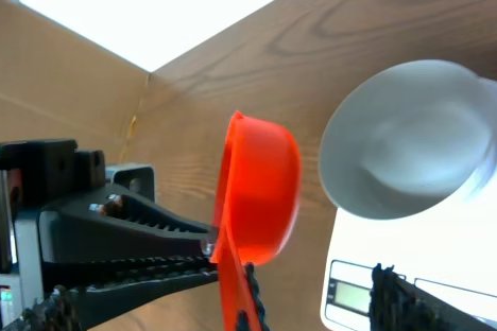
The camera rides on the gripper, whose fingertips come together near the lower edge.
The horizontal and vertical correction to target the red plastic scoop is 0.7 inches to the right and 0.9 inches up.
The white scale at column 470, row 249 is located 8.9 inches from the end effector's fingertips.
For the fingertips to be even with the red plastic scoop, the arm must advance 1.8 inches.
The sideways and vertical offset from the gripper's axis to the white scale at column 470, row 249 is 7.0 inches to the right and 2.5 inches down.
